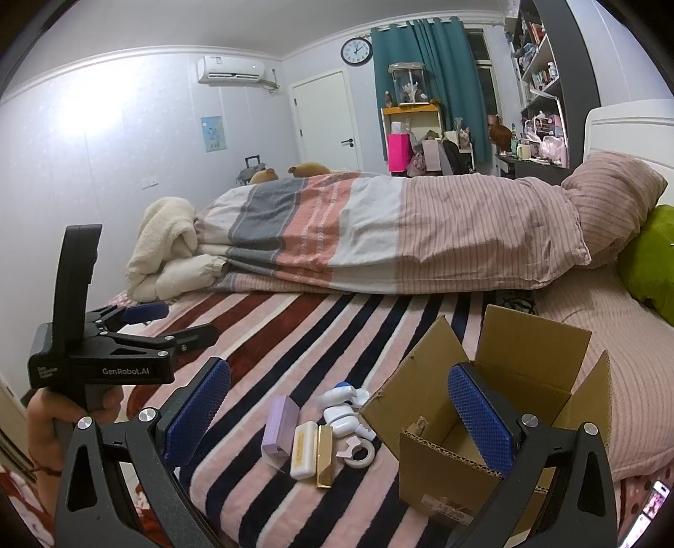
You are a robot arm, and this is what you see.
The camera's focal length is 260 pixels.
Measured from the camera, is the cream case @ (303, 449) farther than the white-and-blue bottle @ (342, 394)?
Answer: no
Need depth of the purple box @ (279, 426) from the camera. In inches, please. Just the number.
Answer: 11.8
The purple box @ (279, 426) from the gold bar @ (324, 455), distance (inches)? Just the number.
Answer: 2.7
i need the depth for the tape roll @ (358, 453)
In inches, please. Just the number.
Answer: 11.4
